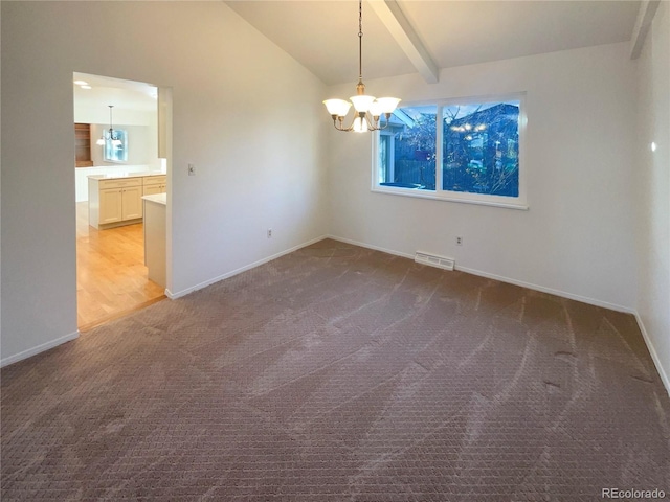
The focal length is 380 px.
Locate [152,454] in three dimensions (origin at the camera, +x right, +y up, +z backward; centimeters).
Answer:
(-92, -103, -192)

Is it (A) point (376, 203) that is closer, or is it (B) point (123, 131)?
(A) point (376, 203)

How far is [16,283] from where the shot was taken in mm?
2666

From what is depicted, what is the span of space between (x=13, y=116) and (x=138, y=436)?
2221mm

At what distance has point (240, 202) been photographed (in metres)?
4.51

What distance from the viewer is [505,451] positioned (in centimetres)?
196

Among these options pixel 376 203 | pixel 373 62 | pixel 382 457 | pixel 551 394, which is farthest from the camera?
pixel 376 203

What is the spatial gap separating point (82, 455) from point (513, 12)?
14.2 ft

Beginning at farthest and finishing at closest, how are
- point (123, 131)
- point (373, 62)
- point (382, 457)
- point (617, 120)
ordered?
point (123, 131), point (373, 62), point (617, 120), point (382, 457)

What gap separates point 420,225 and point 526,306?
1768mm

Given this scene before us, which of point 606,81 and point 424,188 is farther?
point 424,188

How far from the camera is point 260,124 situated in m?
4.59

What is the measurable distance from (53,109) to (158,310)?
1839 millimetres

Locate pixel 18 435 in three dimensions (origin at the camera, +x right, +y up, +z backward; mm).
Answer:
(-1679, -980, -2018)

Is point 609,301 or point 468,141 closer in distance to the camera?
point 609,301

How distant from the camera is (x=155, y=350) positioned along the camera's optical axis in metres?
2.89

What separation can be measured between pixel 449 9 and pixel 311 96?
245 cm

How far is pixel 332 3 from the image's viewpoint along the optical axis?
3531mm

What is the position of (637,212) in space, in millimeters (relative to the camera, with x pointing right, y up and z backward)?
(2721, 344, -3428)

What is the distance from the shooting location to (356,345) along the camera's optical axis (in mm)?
3000

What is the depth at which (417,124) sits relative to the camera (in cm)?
510

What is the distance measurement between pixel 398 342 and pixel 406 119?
10.9ft

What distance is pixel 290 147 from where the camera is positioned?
5.14 metres
